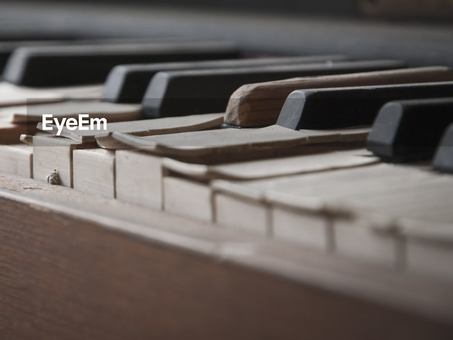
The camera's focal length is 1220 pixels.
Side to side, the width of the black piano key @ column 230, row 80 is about 1.1 cm.
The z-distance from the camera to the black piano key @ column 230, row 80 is 34.5 cm.
